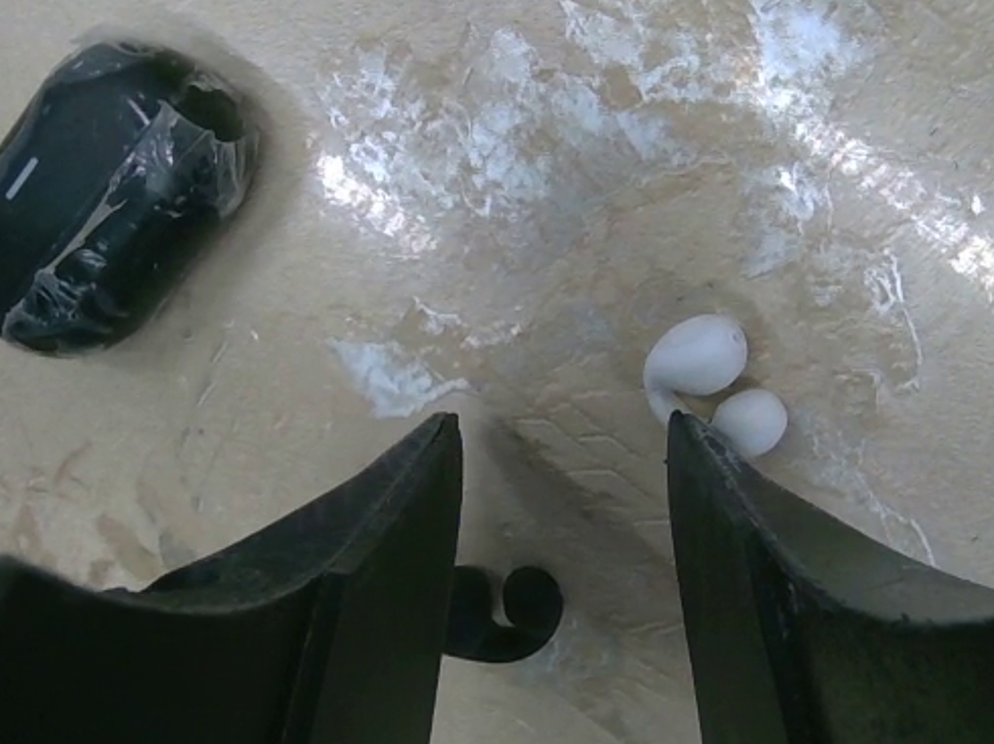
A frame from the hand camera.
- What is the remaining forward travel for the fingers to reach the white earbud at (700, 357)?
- 0.4 in
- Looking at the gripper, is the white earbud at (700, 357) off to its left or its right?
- right
